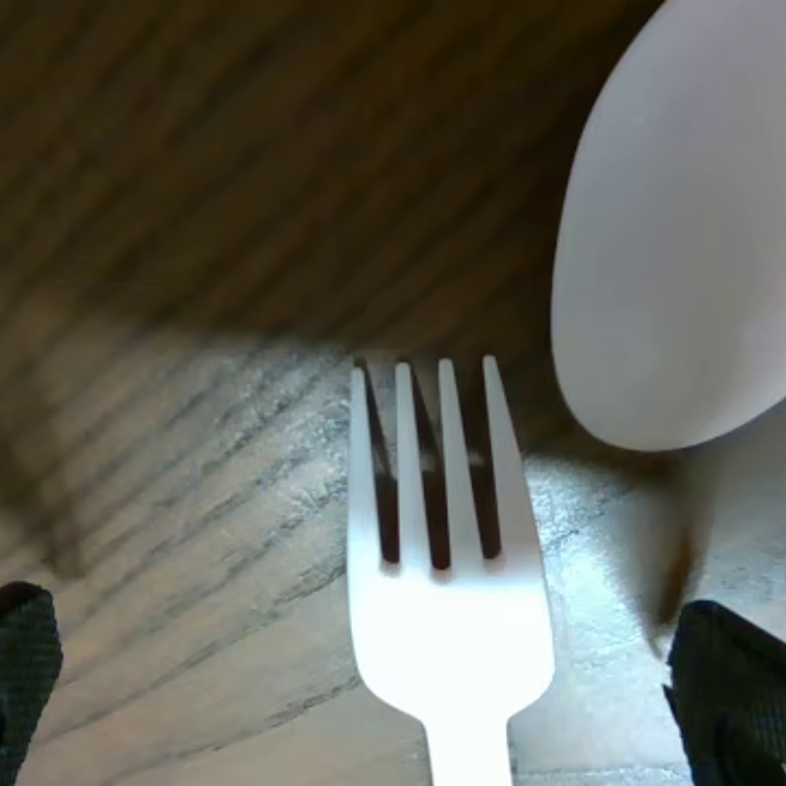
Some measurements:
(1) Before grasping the fork seen at [448, 625], should you move the gripper right?
A: Yes B: No
Solution: A
